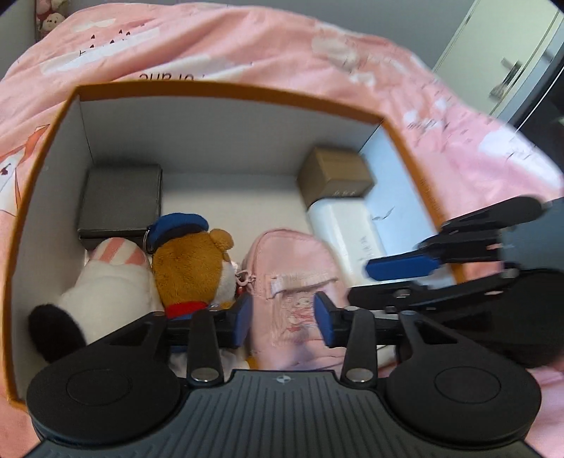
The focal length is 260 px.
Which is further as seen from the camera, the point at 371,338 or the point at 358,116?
the point at 358,116

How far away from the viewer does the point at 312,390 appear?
56 mm

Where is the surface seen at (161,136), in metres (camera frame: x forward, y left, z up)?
(0.208, 0.110, 0.089)

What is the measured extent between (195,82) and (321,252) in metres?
0.182

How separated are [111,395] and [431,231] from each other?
24.0 centimetres

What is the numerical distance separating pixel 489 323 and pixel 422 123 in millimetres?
610

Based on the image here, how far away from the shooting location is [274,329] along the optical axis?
0.174 metres

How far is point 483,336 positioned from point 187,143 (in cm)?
26.1

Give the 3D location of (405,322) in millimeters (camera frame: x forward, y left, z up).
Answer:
(84, -45, -32)

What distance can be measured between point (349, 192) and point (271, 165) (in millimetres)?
90

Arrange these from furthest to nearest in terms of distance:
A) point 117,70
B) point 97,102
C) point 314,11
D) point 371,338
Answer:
point 314,11
point 117,70
point 97,102
point 371,338

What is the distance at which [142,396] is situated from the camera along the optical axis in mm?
47

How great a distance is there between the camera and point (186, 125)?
0.207 metres

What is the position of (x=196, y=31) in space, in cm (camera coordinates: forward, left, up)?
(32.4, 14.4, 33.9)

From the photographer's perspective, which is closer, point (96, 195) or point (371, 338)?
point (371, 338)

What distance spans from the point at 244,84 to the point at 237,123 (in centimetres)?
4.2

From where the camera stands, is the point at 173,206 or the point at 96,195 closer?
the point at 96,195

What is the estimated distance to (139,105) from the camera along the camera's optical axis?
0.564 ft

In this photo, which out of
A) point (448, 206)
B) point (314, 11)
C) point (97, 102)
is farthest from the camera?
point (314, 11)

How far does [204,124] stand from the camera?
0.212 meters

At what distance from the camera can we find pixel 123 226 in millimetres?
181

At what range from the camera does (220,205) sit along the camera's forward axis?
10.24 inches

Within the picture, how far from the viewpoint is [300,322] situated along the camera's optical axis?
183mm
